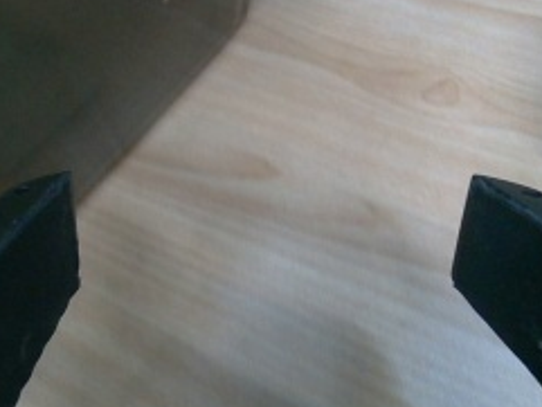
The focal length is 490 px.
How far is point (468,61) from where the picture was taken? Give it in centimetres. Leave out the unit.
18.7

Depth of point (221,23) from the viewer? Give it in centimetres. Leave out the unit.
17.5

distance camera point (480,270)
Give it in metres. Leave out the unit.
0.093

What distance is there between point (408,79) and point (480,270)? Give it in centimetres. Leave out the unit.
10.5

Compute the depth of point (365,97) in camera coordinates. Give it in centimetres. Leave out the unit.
17.4

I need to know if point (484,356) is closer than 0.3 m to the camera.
Yes

